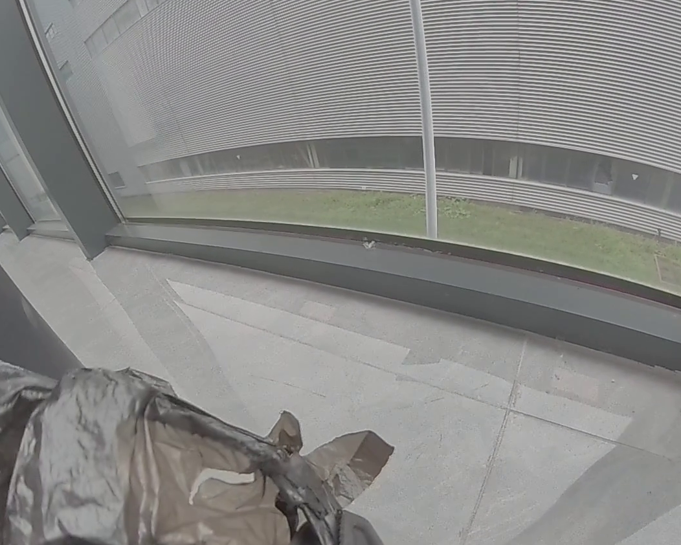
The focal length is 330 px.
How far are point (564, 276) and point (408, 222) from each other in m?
0.230

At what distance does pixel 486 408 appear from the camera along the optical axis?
0.318 meters

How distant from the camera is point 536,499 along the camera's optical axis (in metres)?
0.229

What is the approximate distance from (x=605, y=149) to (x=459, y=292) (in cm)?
24.2

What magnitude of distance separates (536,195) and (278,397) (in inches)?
15.72

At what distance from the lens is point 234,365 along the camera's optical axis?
436 mm

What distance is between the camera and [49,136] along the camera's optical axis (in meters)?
0.752

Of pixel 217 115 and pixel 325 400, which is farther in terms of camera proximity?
pixel 217 115

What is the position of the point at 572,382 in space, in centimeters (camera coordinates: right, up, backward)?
(26.3, -11.1, -31.8)

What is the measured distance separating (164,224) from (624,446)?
3.265 ft

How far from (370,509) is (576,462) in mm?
206

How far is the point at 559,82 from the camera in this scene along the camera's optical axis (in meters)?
0.300

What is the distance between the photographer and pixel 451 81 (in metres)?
0.361

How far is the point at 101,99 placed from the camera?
2.239 ft

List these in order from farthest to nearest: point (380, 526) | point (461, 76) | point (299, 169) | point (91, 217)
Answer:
point (91, 217)
point (299, 169)
point (461, 76)
point (380, 526)

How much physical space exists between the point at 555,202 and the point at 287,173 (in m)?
0.406

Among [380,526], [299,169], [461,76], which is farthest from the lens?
[299,169]

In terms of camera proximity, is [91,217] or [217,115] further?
[91,217]

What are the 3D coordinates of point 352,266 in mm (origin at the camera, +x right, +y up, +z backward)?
(17, 10, -497)

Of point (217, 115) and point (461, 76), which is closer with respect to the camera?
point (461, 76)

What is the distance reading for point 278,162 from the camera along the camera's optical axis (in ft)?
1.842

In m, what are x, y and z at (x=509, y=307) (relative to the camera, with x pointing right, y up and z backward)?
(0.210, -0.037, -0.390)

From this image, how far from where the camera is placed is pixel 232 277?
62.7 cm
